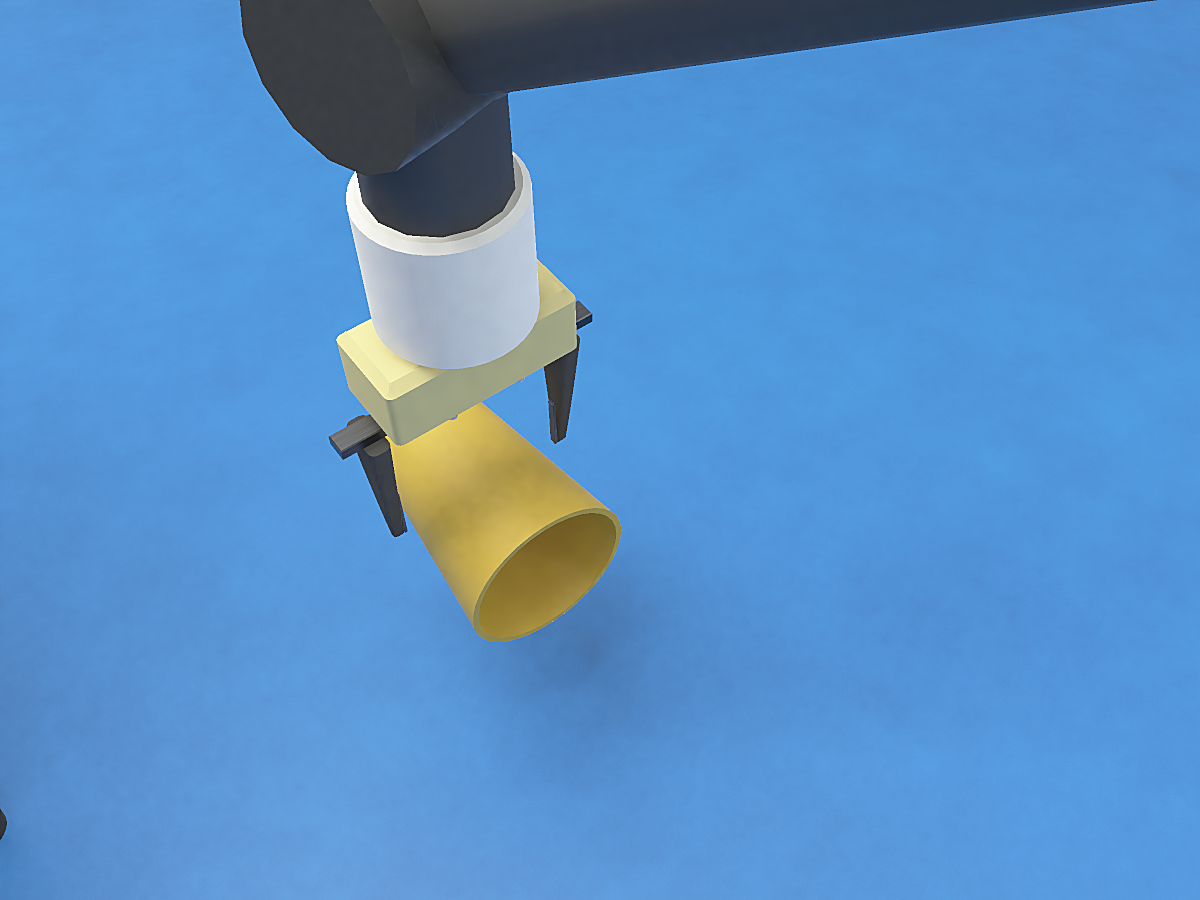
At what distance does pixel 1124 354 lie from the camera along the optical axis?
856 mm

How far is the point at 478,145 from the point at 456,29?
0.065 m

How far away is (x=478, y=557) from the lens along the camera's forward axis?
561 mm

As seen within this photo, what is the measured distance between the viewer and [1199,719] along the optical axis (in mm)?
657

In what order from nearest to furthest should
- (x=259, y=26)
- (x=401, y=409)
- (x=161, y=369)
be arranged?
(x=259, y=26) → (x=401, y=409) → (x=161, y=369)

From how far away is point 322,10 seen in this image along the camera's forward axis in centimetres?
36.6

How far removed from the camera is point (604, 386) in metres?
0.856

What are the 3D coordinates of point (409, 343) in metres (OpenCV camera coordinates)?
(-0.072, -0.040, 0.481)

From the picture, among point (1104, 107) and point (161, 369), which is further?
point (1104, 107)

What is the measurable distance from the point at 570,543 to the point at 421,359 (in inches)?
6.78

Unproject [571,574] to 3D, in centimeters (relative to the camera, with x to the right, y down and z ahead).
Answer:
(-1.4, 6.2, 62.6)

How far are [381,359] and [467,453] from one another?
0.103 m

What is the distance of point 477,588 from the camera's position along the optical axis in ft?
1.837

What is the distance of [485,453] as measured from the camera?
587 mm

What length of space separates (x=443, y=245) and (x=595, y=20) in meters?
0.131

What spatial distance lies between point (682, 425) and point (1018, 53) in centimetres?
56.8

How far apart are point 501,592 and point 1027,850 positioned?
11.14 inches

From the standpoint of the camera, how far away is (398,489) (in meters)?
0.609

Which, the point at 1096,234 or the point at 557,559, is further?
the point at 1096,234

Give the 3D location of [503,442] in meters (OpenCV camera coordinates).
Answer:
(-0.045, -0.004, 0.595)

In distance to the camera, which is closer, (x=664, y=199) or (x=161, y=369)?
(x=161, y=369)

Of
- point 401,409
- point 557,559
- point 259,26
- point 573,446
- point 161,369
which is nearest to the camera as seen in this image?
point 259,26

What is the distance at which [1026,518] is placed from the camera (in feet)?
2.486
